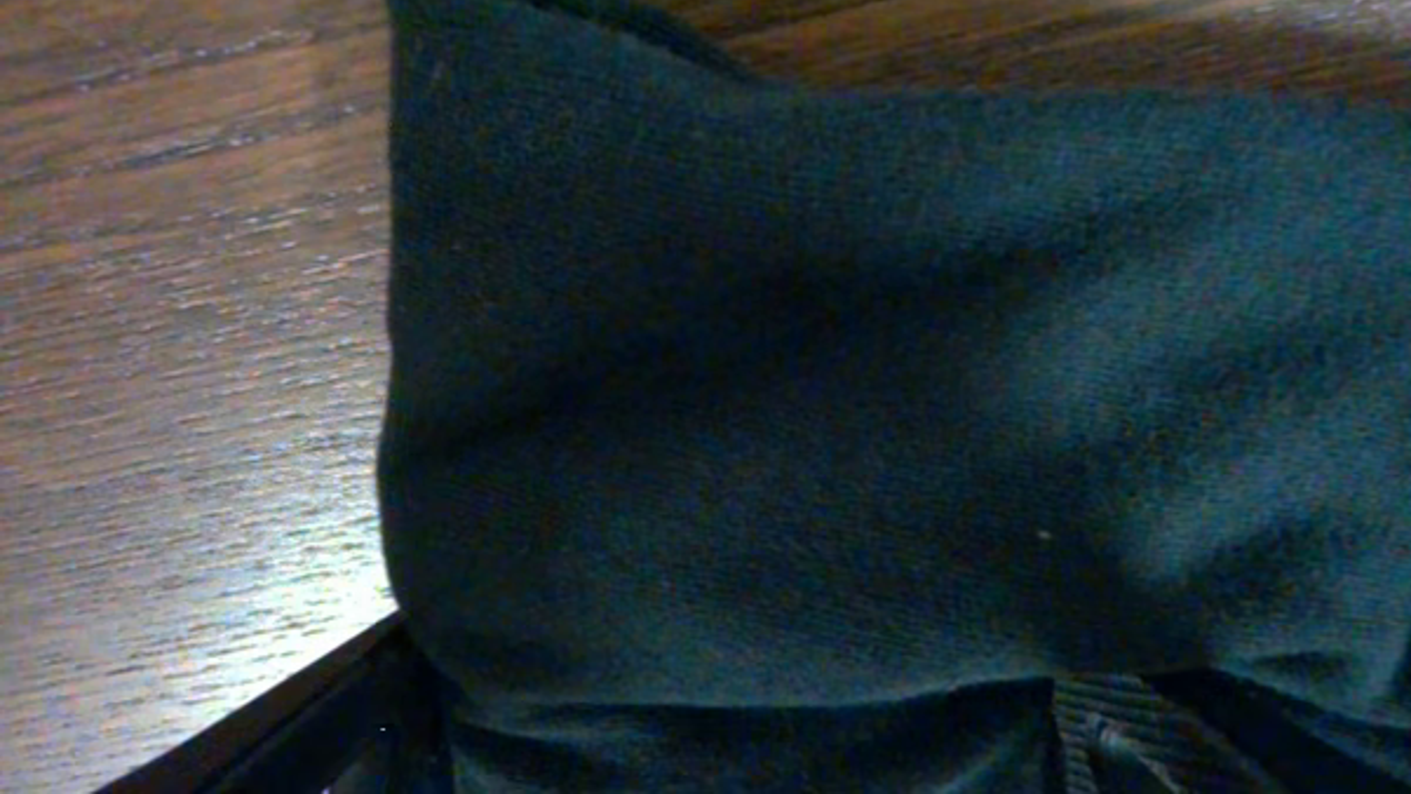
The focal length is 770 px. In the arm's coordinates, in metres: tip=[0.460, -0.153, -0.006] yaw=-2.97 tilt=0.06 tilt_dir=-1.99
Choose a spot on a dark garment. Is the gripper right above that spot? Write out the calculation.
Dark garment: at (935, 398)
Spot straight below the gripper: (746, 643)
Error right in the image ≈ 0.018 m
Error up in the image ≈ 0.038 m
Image right, in the arm's axes = (cos(yaw), sin(yaw)) = (cos(-2.97), sin(-2.97)) = (-0.985, -0.171)
Image up, in the arm's axes = (-sin(yaw), cos(yaw)) = (0.171, -0.985)
Move = error right × image right + error up × image up = 0.018 × (-0.985, -0.171) + 0.038 × (0.171, -0.985) = (-0.011, -0.041) m
Goal = tip + move = (0.460, -0.153) + (-0.011, -0.041) = (0.449, -0.194) m
Length of the move = √((-0.011)² + (-0.041)²) = 0.042 m
Lined up (within 0.02 m)? 0.042 ≥ 0.02, so no
